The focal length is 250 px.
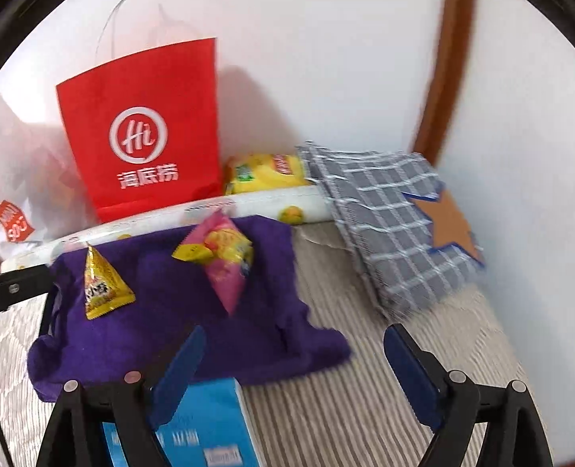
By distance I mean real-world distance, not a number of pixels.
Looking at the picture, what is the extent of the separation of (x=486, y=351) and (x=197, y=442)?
0.366m

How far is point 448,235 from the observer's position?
350 mm

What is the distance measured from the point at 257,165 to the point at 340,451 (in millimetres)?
420

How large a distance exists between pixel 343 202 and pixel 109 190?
0.348 meters

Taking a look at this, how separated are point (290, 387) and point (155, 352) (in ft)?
0.491

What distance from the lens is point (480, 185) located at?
0.397 metres

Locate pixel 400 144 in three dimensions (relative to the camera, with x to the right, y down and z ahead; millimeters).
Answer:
(275, -227, 534)

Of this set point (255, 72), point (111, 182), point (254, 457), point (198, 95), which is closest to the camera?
point (254, 457)

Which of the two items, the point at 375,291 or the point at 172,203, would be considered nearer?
the point at 375,291

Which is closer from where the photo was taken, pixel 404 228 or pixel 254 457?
pixel 254 457

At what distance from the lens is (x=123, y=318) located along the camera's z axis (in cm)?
23.7

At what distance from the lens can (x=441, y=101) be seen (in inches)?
16.57

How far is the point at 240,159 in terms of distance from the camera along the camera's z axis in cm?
42.0

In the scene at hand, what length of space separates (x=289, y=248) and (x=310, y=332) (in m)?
0.118

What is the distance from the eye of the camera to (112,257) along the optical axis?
28.5cm

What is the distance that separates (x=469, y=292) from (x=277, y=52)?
1.687 feet

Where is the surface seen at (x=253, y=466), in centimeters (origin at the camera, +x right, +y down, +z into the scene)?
(-2.6, 16.0, 11.1)

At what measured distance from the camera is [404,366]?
78 millimetres

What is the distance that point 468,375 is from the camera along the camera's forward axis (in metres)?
0.208

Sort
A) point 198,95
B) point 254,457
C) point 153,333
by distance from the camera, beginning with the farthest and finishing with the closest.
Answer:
point 198,95
point 153,333
point 254,457

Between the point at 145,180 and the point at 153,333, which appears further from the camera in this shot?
the point at 145,180

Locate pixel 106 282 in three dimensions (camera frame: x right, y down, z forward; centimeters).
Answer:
(-22.0, 5.2, 23.3)

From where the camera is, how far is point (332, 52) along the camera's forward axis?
0.360m
